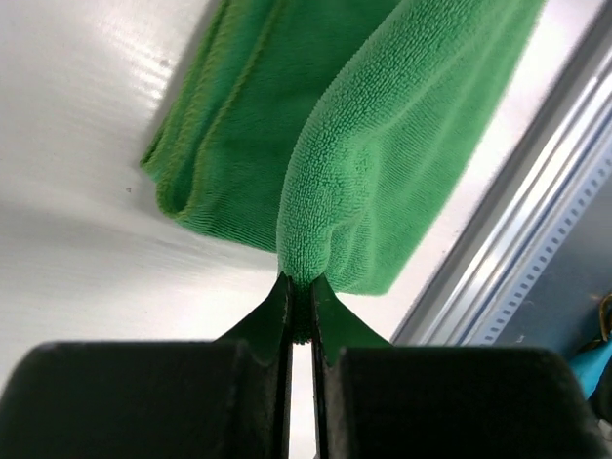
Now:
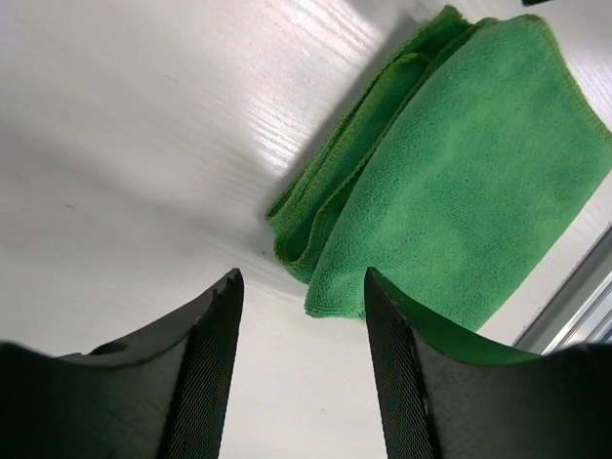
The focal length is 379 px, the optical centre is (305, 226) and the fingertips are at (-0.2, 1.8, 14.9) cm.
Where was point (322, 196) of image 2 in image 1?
[204, 129]
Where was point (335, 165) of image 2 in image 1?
[211, 88]
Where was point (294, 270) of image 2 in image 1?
[184, 221]
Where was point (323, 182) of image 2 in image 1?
[201, 111]
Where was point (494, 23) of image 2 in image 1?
out of view
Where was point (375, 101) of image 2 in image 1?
[245, 0]
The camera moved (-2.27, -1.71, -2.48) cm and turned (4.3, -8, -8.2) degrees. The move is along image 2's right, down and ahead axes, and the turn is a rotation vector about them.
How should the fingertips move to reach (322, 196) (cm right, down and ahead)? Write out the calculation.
In image 1: (204, 129)
Lens distortion: small
Corrected for the turn = (204, 129) rotated by (-4.3, 8, 8.2) degrees = (272, 152)
Disparity in x = 272 - 322 = -50 px
Pixels from centre = 272 - 305 = -33 px
Depth = (focal length * move right - pixels from centre * move ahead) / disparity = (379 * (-2.27) - (-33) * (-2.48)) / (-50) = (-860.33 - 81.84) / (-50) = -942.17 / (-50) = 18.8 cm
Right of the camera = (x - centre x) * depth / focal length = (322 - 305) * 18.8 / 379 = 0.8 cm
Down from the camera = (y - centre y) * depth / focal length = (196 - 226) * 18.8 / 379 = -1.5 cm
Offset = (right, down, depth) - fingertips = (0.8, -1.5, 18.8) - (-0.2, 1.8, 14.9) = (1.0, -3.3, 3.9) cm
If I closed now, would that point be between the fingertips? no
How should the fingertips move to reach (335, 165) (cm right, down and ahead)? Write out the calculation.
In image 1: (211, 88)
Lens distortion: small
Corrected for the turn = (211, 88) rotated by (-4.3, 8, 8.2) degrees = (285, 114)
Disparity in y = 114 - 165 = -51 px
Pixels from centre = 114 - 226 = -112 px
Depth = (focal length * move down - pixels from centre * move ahead) / disparity = (379 * (-1.71) - (-112) * (-2.48)) / (-51) = (-648.09 - 277.76) / (-51) = -925.85 / (-51) = 18.2 cm
Right of the camera = (x - centre x) * depth / focal length = (335 - 305) * 18.2 / 379 = 1.4 cm
Down from the camera = (y - centre y) * depth / focal length = (165 - 226) * 18.2 / 379 = -2.9 cm
Offset = (right, down, depth) - fingertips = (1.4, -2.9, 18.2) - (-0.2, 1.8, 14.9) = (1.6, -4.7, 3.3) cm
If I closed now, would that point be between the fingertips? no
